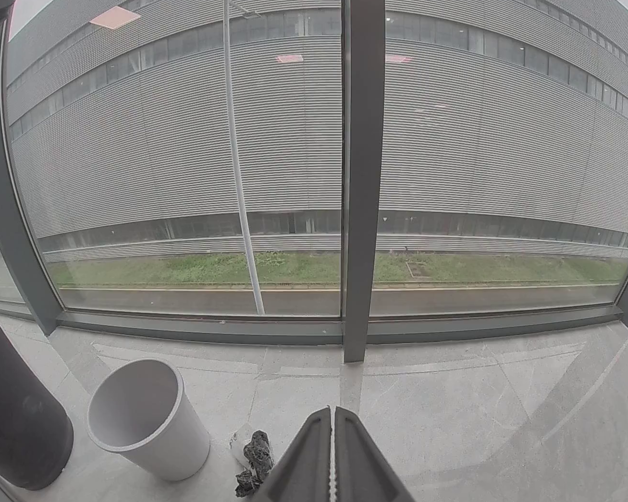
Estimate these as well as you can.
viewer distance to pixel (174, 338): 85.0 cm
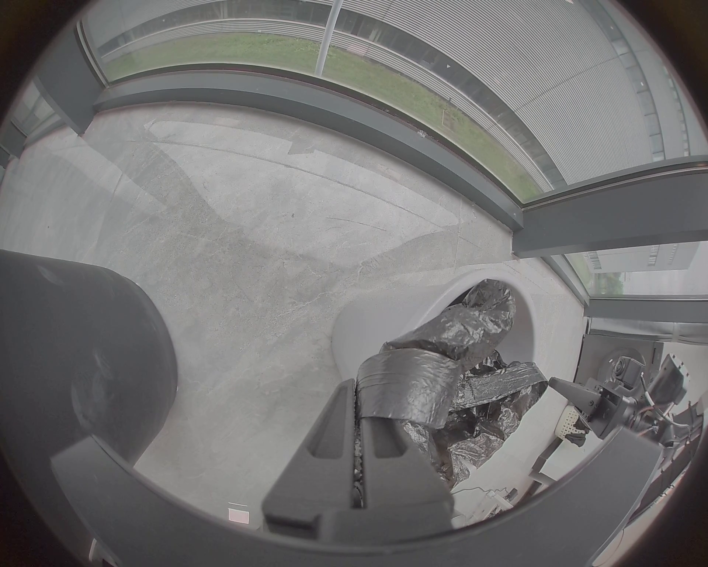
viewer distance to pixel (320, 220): 33.3 cm
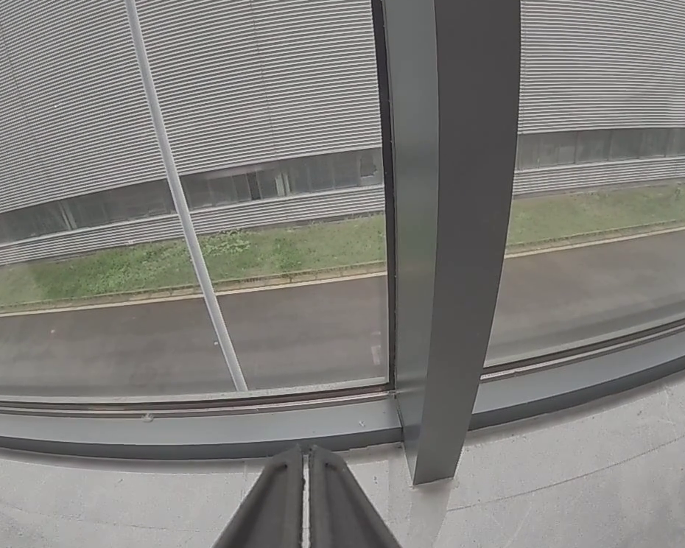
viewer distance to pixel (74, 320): 52.7 cm
